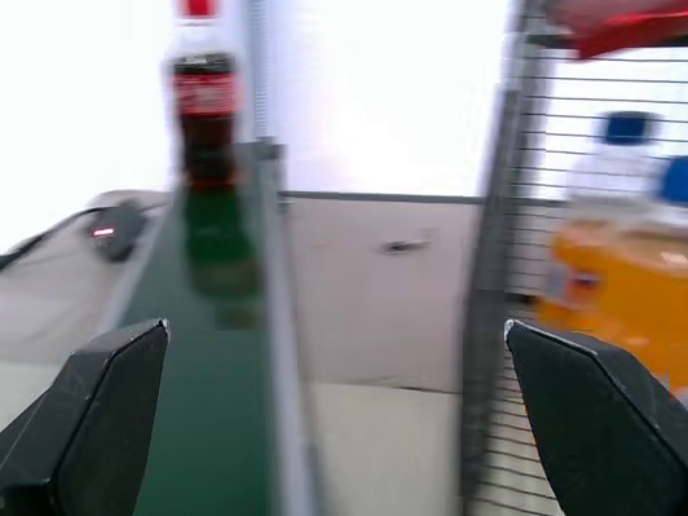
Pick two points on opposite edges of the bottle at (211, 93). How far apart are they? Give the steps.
Actual size ≈ 5.6 cm
Opposite edges: (175, 95), (237, 92)
Size in pixels = √((237 − 175)² + (95 − 92)²) = 62 px
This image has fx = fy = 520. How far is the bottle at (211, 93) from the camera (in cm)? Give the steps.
Distance = focal length × actual size ÷ size in pixels = 520 × 5.6 ÷ 62 = 47.0 cm
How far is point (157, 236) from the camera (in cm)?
36.7
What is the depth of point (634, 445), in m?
0.066
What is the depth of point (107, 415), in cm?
7.1
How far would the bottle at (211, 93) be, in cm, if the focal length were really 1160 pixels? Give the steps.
Distance = focal length × actual size ÷ size in pixels = 1160 × 5.6 ÷ 62 = 104.8 cm
